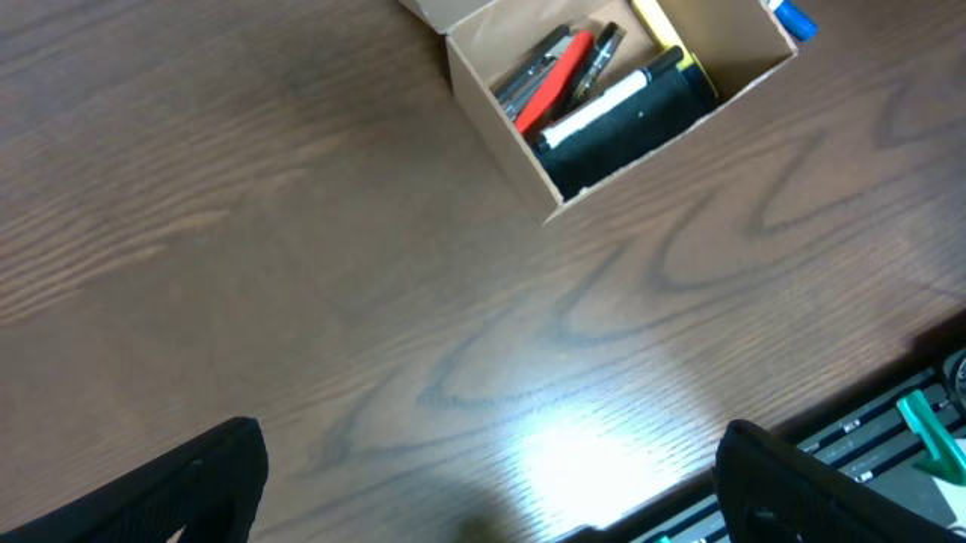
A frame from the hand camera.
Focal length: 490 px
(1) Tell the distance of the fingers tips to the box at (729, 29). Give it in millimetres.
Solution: 371 millimetres away.
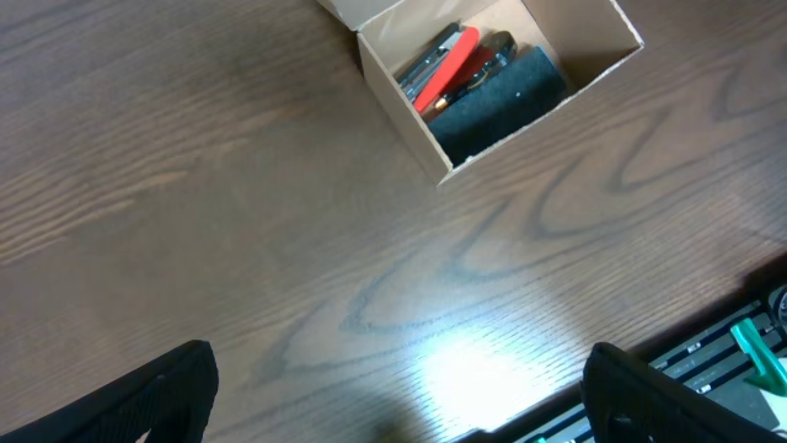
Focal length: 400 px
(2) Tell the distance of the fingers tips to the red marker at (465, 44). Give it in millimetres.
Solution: 372 millimetres away.
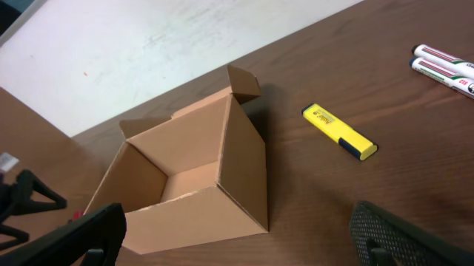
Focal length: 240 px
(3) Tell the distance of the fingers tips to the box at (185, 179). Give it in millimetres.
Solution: 310 millimetres away.
